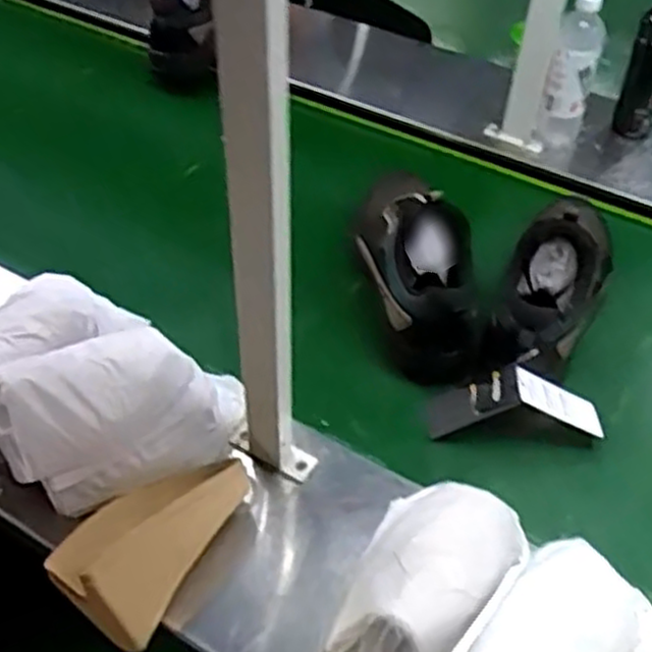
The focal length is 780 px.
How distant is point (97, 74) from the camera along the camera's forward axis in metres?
1.367

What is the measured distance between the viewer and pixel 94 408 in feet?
2.251

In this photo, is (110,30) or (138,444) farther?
(110,30)

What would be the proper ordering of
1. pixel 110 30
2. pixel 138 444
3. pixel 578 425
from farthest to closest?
pixel 110 30 → pixel 578 425 → pixel 138 444

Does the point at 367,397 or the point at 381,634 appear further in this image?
the point at 367,397

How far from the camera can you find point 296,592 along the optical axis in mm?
705

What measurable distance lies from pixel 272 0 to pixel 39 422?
40.5 cm

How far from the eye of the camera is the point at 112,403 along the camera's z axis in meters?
0.697

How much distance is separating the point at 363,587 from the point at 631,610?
218 mm

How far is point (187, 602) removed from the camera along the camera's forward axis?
2.286ft

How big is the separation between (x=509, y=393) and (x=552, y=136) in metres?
0.493

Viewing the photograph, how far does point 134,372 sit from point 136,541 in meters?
0.155

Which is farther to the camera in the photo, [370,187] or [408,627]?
[370,187]

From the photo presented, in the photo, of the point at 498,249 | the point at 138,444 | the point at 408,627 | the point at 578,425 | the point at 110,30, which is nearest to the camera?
the point at 408,627

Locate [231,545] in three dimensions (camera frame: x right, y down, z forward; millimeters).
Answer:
(-87, 202, 737)

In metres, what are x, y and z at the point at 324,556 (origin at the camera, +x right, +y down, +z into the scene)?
(-0.001, 0.208, 0.722)

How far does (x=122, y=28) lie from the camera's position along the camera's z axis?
1.381 metres

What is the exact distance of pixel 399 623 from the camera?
0.591 meters

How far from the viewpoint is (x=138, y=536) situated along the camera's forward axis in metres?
0.631

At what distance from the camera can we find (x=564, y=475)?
0.827 meters

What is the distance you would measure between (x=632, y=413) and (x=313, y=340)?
14.11 inches

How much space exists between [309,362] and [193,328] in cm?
13.8

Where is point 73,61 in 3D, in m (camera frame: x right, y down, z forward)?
(-0.454, -0.476, 1.381)
